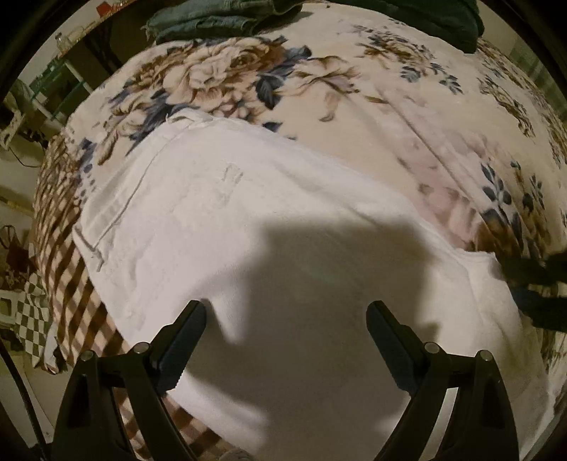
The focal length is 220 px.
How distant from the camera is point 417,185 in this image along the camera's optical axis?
159 mm

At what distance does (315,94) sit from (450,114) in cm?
18.4

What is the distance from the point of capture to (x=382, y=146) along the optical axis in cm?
17.0

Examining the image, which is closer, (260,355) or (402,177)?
(260,355)

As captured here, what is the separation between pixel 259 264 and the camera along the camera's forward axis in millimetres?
127

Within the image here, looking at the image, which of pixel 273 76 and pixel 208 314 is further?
pixel 273 76

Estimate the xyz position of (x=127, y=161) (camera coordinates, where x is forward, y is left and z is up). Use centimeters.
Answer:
(14.2, 13.3, 6.7)

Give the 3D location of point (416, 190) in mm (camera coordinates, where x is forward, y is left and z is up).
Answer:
(158, -113, 42)

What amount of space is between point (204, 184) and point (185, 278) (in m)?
0.06

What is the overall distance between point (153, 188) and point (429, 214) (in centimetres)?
21.9

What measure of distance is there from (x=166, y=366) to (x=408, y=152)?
0.23m

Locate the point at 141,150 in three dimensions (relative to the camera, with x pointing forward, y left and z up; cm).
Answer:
(14.5, 12.0, 7.5)

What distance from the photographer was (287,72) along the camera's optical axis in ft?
0.68

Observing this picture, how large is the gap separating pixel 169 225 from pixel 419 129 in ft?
0.82

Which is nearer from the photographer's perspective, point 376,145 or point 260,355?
point 260,355

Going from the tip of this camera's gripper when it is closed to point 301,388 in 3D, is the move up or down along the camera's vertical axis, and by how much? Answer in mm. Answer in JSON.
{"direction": "down", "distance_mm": 52}

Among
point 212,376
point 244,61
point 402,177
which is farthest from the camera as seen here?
point 244,61

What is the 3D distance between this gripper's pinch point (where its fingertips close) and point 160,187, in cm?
11.6

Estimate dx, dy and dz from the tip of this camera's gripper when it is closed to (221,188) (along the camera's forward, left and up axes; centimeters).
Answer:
(0.5, 4.1, 6.8)

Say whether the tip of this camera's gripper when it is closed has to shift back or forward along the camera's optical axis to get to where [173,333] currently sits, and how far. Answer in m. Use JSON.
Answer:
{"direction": "back", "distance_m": 0.051}

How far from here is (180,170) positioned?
0.456 feet

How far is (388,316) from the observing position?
90 mm

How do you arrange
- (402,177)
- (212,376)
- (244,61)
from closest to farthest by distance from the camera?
(212,376) → (402,177) → (244,61)

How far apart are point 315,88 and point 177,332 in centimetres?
24.1

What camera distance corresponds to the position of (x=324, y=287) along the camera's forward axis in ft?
0.40

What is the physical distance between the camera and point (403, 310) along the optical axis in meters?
0.12

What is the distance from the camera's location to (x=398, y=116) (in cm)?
18.5
